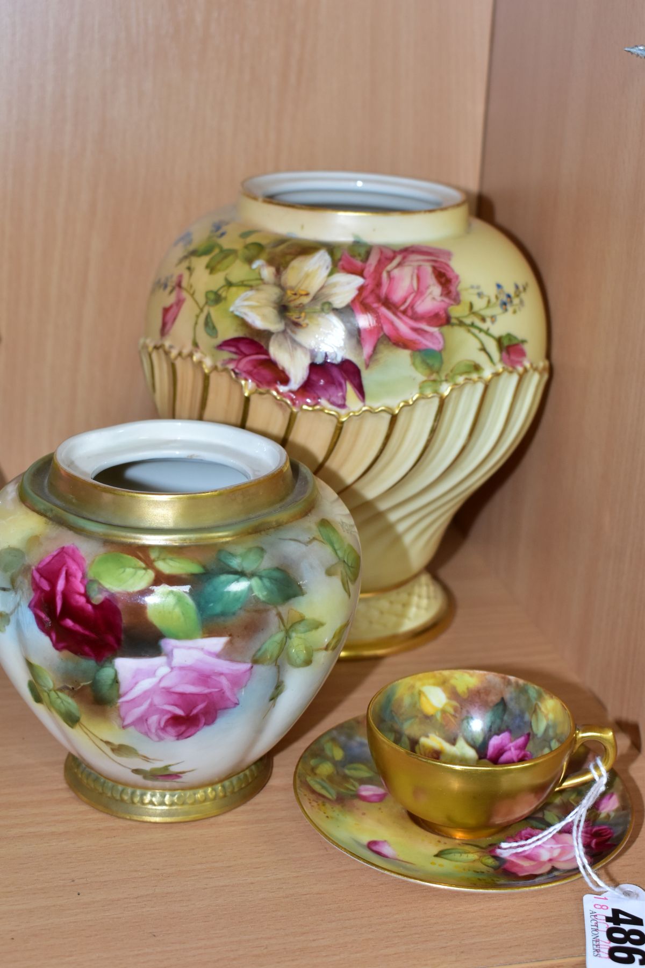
The vase foot near (x=165, y=798) sits 23.7 inches from the camera.
The extra depth of the spot at (x=580, y=145) over the spot at (x=177, y=593) is 6.1 inches.
The segment joining the spot at (x=580, y=145) and the spot at (x=428, y=50) has a length of 4.8 inches.
Of the spot at (x=518, y=739) and the spot at (x=428, y=50), the shallower in depth is the spot at (x=518, y=739).
The z-distance from the camera to the cup saucer near (x=433, y=856) is 22.8 inches.
Measured from the camera, the gold band on rim near (x=167, y=509) is 21.9 inches away.
From the gold band on rim near (x=167, y=509) to the cup saucer near (x=433, y=856) it is 5.8 inches.
The actual distance between the spot at (x=518, y=739) and the vase foot near (x=165, y=798) is close to 4.9 inches.
